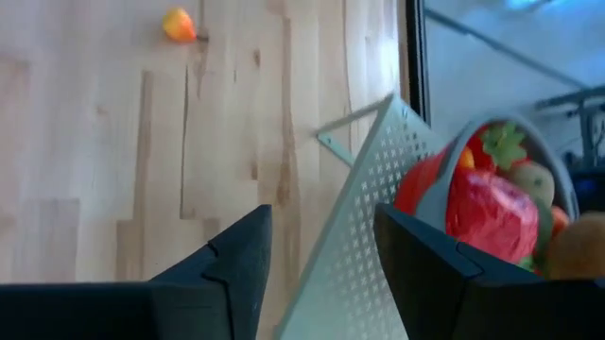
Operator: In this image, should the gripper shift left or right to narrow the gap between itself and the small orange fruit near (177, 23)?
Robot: left
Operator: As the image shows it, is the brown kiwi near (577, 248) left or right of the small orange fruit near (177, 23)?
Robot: right
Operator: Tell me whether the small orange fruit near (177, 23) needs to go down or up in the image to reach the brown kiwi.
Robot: down
